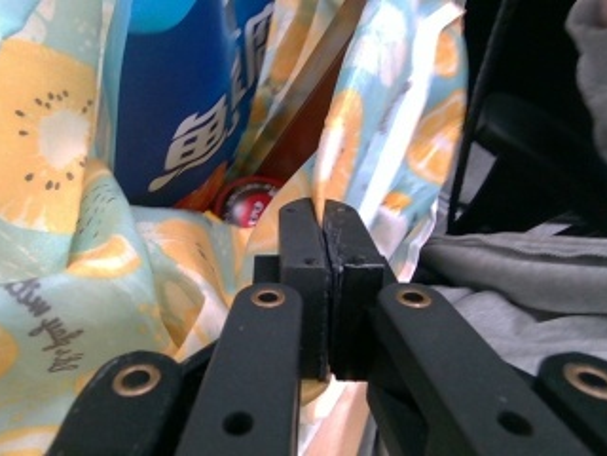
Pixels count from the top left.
- Looking at this photo, what's the depth of the point at column 516, row 130?
- 17.6 in
- how much behind the point at column 604, row 111 is the point at column 568, row 141
- 4.6 in
- What's the camera depth reading for the point at column 556, row 365?
- 2.5 in
- Do you think the point at column 313, row 261 or the point at column 272, row 350 is closer to the camera?
- the point at column 272, row 350
- Depth reading at the point at column 306, row 272?
- 3.2 in
